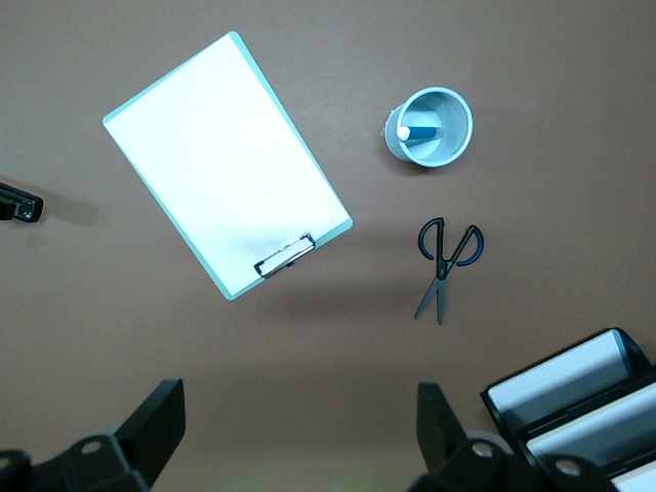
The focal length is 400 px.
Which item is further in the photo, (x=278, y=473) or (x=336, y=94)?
(x=278, y=473)

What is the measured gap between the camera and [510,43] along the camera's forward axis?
21.18 inches

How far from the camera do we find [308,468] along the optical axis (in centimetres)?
65.8

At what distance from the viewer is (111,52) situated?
0.526 metres

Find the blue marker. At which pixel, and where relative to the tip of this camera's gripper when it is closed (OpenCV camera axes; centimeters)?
[417,133], offset (12.0, -20.3, 33.2)

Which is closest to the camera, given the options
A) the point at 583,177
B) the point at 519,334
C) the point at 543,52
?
the point at 543,52

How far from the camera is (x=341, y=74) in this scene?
54.0 centimetres

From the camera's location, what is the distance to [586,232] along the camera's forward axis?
1.946 feet

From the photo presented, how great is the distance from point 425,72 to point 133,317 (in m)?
0.555

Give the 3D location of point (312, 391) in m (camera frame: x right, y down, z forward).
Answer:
(-0.030, 0.228, 0.631)

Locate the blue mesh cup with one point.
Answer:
(450,144)

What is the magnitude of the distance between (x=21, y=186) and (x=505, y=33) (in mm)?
708

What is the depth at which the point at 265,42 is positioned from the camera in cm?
53.0

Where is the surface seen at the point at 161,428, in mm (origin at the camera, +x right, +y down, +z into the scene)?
(-56, 59, 129)

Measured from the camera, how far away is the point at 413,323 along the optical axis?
613 millimetres

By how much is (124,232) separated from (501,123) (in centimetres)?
56.3

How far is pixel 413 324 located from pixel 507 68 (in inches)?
15.42

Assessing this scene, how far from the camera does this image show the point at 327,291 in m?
0.600

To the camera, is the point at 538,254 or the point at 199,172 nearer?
the point at 199,172

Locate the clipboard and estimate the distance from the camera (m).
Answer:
(226, 164), 0.557 m
